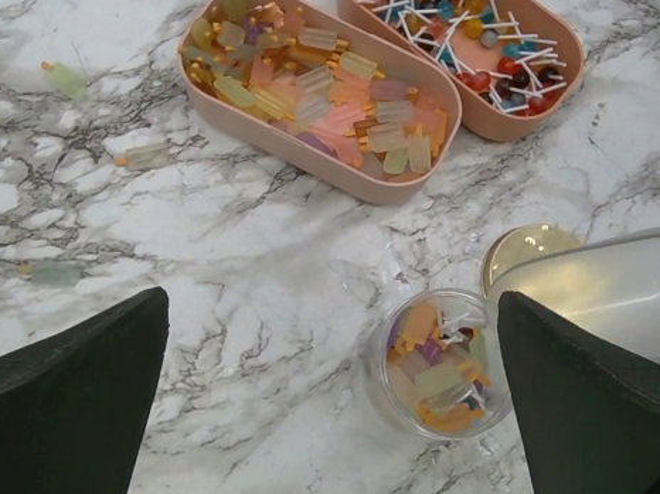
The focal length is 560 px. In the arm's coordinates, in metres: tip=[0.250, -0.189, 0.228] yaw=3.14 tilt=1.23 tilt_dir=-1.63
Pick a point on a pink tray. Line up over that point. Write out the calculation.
Pink tray: at (395, 60)
Where the gripper would land: (297, 379)
Offset right in the picture ≈ 0.061 m
Offset up in the picture ≈ 0.217 m
Picture right, in the arm's axes = (cos(yaw), sin(yaw)) = (cos(3.14), sin(3.14)) = (-1.000, 0.002)
Picture up, in the arm's axes = (-sin(yaw), cos(yaw)) = (-0.002, -1.000)
Move = offset right × picture right + offset up × picture up = 0.061 × (-1.000, 0.002) + 0.217 × (-0.002, -1.000) = (-0.061, -0.217) m
Goal = tip + move = (0.250, -0.189) + (-0.061, -0.217) = (0.189, -0.406) m
Length of the move = √((-0.061)² + (-0.217)²) = 0.225 m
Lined up to begin with (within 0.02 m)? 0.225 ≥ 0.02, so no
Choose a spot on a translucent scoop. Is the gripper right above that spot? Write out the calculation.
Translucent scoop: at (659, 293)
Where the gripper would land: (297, 379)
Offset right in the picture ≈ 0.145 m
Offset up in the picture ≈ 0.021 m
Picture right, in the arm's axes = (cos(yaw), sin(yaw)) = (cos(3.14), sin(3.14)) = (-1.000, 0.002)
Picture up, in the arm's axes = (-sin(yaw), cos(yaw)) = (-0.002, -1.000)
Move = offset right × picture right + offset up × picture up = 0.145 × (-1.000, 0.002) + 0.021 × (-0.002, -1.000) = (-0.145, -0.021) m
Goal = tip + move = (0.250, -0.189) + (-0.145, -0.021) = (0.105, -0.210) m
Length of the move = √((-0.145)² + (-0.021)²) = 0.147 m
Lined up (within 0.02 m)? 0.147 ≥ 0.02, so no
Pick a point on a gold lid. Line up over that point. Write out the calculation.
Gold lid: at (524, 244)
Where the gripper would land: (297, 379)
Offset right in the picture ≈ 0.156 m
Offset up in the picture ≈ 0.092 m
Picture right, in the arm's axes = (cos(yaw), sin(yaw)) = (cos(3.14), sin(3.14)) = (-1.000, 0.002)
Picture up, in the arm's axes = (-sin(yaw), cos(yaw)) = (-0.002, -1.000)
Move = offset right × picture right + offset up × picture up = 0.156 × (-1.000, 0.002) + 0.092 × (-0.002, -1.000) = (-0.156, -0.092) m
Goal = tip + move = (0.250, -0.189) + (-0.156, -0.092) = (0.094, -0.281) m
Length of the move = √((-0.156)² + (-0.092)²) = 0.181 m
Lined up to begin with (within 0.02 m)? 0.181 ≥ 0.02, so no
